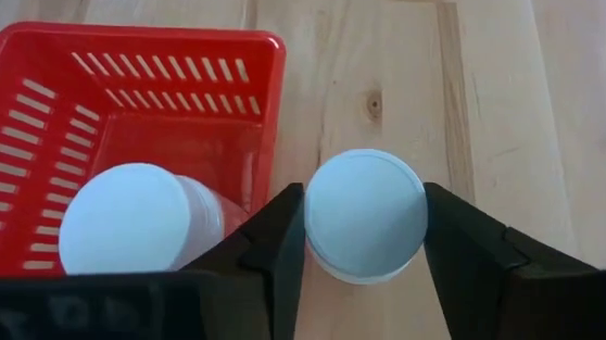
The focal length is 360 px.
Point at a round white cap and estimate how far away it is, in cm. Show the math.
Pixel: (127, 218)
Edge pixels: (63, 220), (190, 216)
Span in the image = sqrt((190 - 63)^2 + (220 - 216)^2) = 127 px
Actual span: about 3.5 cm
Depth = focal length * actual span / span in the image = 360 * 3.5 / 127 = 9.9 cm
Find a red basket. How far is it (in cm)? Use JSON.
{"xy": [115, 95], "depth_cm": 17.1}
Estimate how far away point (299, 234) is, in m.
0.09
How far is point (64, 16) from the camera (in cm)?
20.9
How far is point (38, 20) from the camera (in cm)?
21.0
